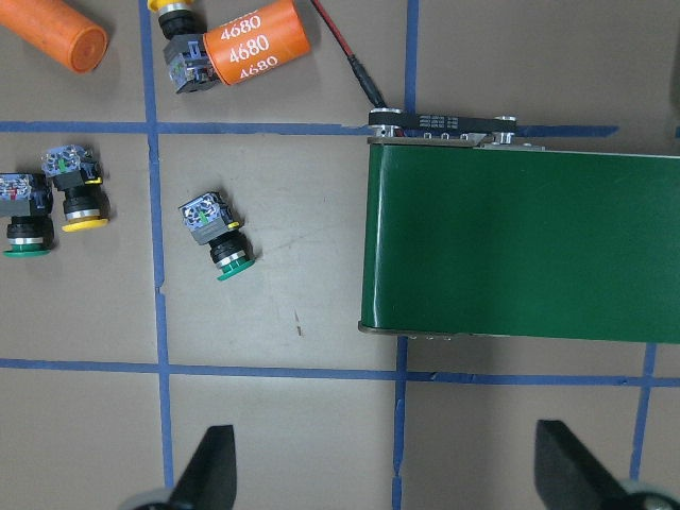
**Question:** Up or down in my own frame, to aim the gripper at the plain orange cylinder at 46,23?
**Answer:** up

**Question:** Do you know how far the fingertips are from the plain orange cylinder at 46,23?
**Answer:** 43.7 cm

